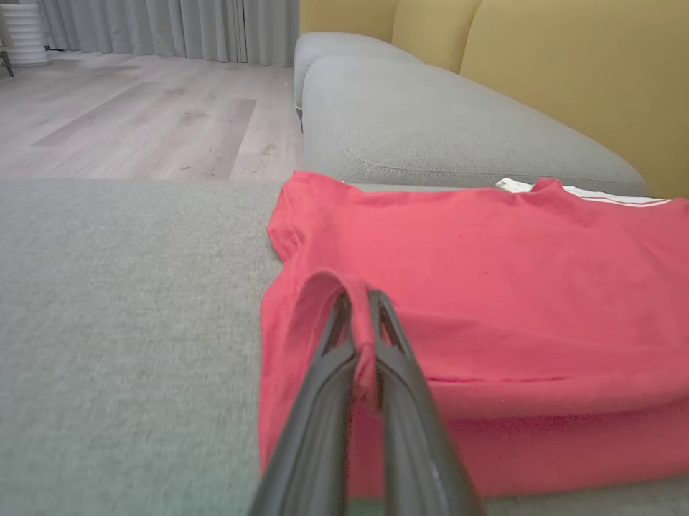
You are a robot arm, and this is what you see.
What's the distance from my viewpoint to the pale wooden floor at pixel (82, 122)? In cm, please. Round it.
149
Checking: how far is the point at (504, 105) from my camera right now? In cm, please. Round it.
75
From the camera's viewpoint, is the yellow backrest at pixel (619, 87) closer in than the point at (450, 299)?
No.
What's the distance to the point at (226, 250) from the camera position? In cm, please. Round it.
21
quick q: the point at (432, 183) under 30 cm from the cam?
No.
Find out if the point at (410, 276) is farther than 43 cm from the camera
No.
